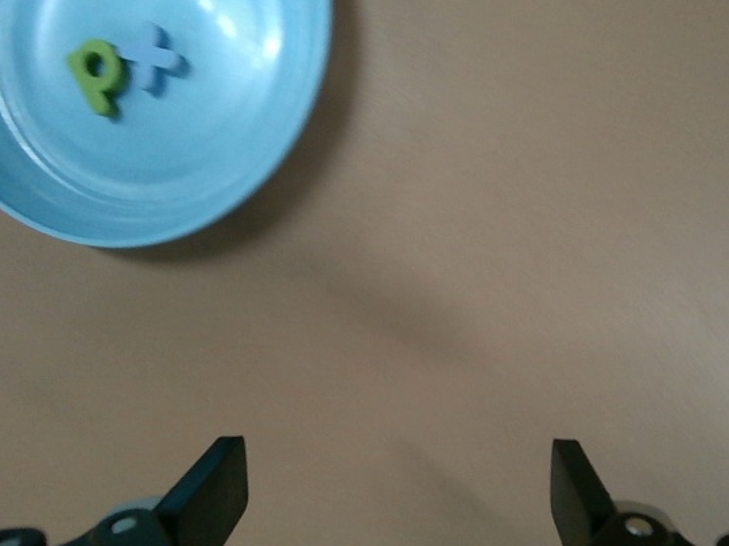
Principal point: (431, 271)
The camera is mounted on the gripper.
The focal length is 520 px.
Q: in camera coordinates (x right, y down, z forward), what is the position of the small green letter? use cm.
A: (-15.9, -9.6, 24.7)
